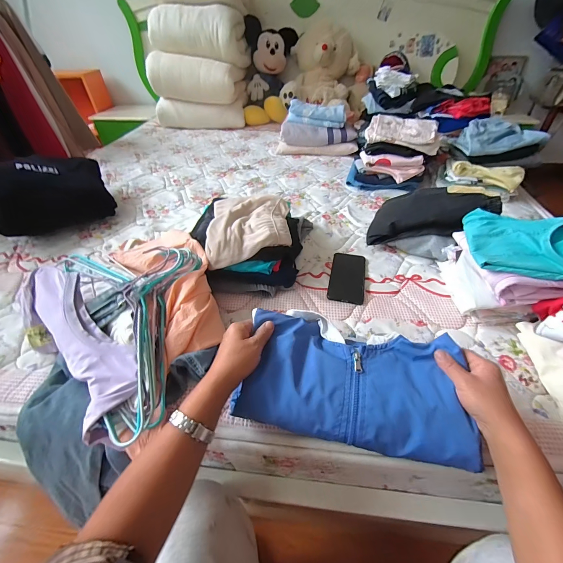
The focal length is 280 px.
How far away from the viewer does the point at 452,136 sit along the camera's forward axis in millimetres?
1030

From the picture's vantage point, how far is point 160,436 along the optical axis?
32.4 cm

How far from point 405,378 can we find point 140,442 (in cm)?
36.8

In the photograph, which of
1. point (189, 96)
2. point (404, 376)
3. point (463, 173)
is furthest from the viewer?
point (189, 96)

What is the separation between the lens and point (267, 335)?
1.391ft

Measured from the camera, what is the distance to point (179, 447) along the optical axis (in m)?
0.320

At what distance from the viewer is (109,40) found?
1.765 m

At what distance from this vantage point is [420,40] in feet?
5.499

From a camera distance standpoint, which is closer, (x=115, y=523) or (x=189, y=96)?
(x=115, y=523)

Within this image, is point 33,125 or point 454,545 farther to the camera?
point 33,125

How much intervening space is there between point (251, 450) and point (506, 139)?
1138mm

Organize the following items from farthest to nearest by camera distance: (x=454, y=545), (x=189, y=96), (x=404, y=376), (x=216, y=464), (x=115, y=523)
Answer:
(x=189, y=96), (x=454, y=545), (x=216, y=464), (x=404, y=376), (x=115, y=523)

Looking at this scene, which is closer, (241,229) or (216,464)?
(216,464)

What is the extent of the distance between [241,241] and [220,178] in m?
0.595

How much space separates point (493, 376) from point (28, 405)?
0.650m

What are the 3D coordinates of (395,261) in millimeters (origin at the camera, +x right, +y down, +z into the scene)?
(282, -48, 703)

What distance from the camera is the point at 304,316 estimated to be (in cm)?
47.9

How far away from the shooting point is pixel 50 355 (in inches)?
19.81

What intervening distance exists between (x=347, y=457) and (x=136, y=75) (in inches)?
96.52

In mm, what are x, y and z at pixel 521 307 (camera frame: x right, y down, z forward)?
(449, 48, 531)

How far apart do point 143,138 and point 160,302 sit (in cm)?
118.5

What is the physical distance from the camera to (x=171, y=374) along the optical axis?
44.6cm

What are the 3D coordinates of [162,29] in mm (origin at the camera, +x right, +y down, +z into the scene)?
(-540, -1146, 1294)
